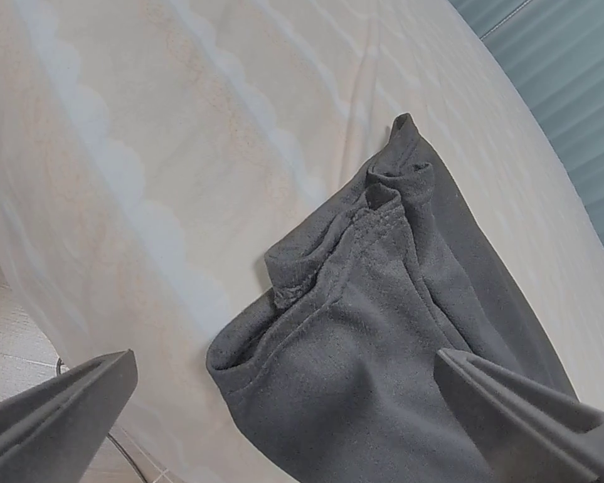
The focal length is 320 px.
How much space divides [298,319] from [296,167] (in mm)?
74

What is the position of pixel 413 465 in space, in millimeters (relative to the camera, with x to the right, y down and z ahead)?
(54, 108, 138)

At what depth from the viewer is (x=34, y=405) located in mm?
56

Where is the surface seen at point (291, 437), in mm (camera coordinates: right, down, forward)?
(-3, 76, 118)

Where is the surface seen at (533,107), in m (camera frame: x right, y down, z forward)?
(1.118, -0.603, 1.289)

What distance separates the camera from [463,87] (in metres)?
0.448

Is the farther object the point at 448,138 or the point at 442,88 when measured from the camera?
the point at 442,88

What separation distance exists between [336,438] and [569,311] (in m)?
0.468

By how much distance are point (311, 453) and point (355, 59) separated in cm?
26.8

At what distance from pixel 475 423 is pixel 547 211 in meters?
0.590

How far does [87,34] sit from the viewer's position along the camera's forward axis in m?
0.110

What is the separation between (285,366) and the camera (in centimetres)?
11.9

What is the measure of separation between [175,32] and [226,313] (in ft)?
0.453

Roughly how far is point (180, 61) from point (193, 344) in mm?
126

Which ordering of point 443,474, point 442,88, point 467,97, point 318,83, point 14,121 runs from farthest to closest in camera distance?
point 467,97 → point 442,88 → point 318,83 → point 443,474 → point 14,121

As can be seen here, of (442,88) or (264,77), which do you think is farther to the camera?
(442,88)

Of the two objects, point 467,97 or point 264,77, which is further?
point 467,97

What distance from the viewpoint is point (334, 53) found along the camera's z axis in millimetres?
225

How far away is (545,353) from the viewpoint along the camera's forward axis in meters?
0.266

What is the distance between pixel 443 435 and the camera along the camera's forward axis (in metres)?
0.149

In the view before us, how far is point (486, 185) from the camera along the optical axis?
1.080ft

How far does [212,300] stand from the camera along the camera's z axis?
0.116 m

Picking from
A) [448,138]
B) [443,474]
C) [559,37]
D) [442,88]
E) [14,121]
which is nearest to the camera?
[14,121]
